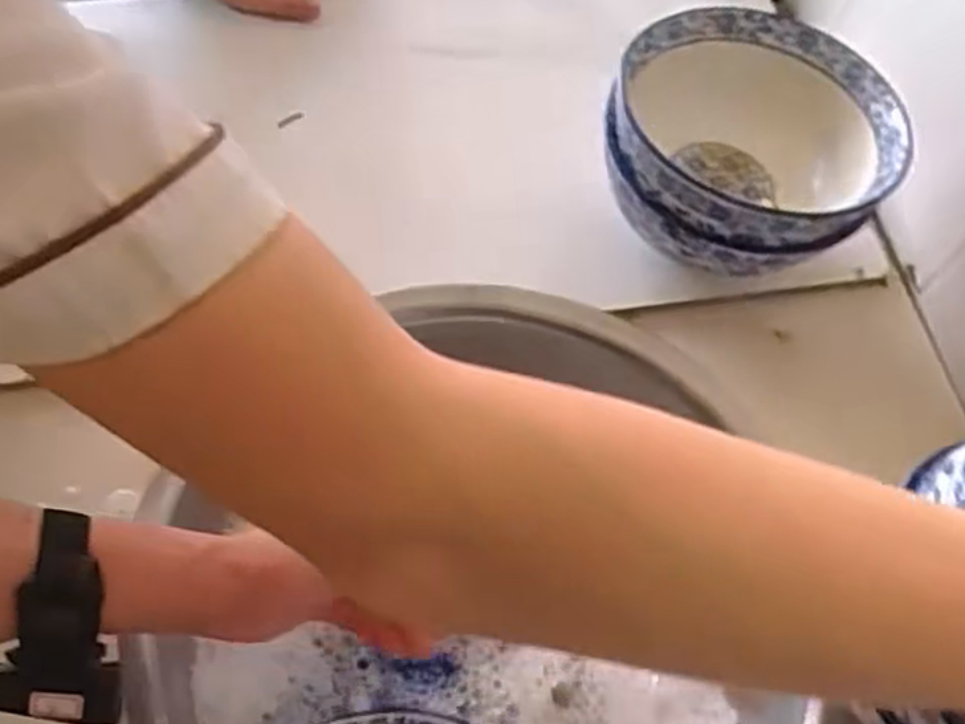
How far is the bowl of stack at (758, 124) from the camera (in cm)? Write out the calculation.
Edge pixels: (603, 143), (914, 145)
Actual size: about 22.5 cm
Size in pixels = sqrt((914 - 603)^2 + (145 - 143)^2) = 311 px
Focal length: about 930 px
Depth = focal length * actual size / size in pixels = 930 * 22.5 / 311 = 67.3 cm
